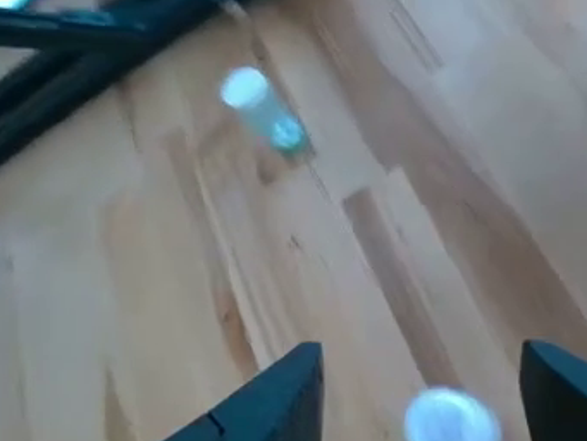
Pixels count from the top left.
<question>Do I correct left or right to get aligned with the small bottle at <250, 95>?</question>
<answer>Left.</answer>
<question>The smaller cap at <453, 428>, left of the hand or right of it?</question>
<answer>Right.</answer>
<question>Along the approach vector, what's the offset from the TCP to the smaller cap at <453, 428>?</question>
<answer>9.3 centimetres.</answer>
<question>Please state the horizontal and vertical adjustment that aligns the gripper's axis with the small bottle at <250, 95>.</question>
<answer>8.6 centimetres left, then 3.6 centimetres up.</answer>
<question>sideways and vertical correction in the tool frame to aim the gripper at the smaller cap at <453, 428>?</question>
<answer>2.0 centimetres right, then 8.4 centimetres down.</answer>
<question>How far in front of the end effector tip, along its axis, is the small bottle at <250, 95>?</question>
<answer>24.8 centimetres.</answer>
